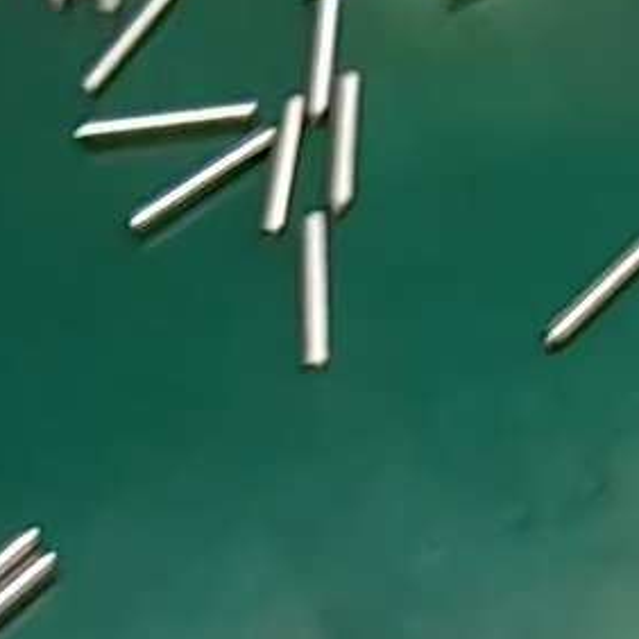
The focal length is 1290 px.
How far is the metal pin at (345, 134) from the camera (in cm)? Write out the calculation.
Edge pixels: (347, 70), (340, 215)
Physical span ≈ 4.8 cm
Span in pixels = √((347 − 340)² + (215 − 70)²) = 145 px
Distance = focal length × physical span / span in pixels = 1290 × 4.8 / 145 = 42.7 cm
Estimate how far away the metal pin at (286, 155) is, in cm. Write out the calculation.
Edge pixels: (295, 94), (270, 235)
Physical span ≈ 4.6 cm
Span in pixels = √((295 − 270)² + (235 − 94)²) = 143 px
Distance = focal length × physical span / span in pixels = 1290 × 4.6 / 143 = 41.5 cm
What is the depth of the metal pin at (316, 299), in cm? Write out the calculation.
Edge pixels: (315, 210), (314, 369)
Physical span ≈ 4.9 cm
Span in pixels = √((315 − 314)² + (369 − 210)²) = 159 px
Distance = focal length × physical span / span in pixels = 1290 × 4.9 / 159 = 39.8 cm
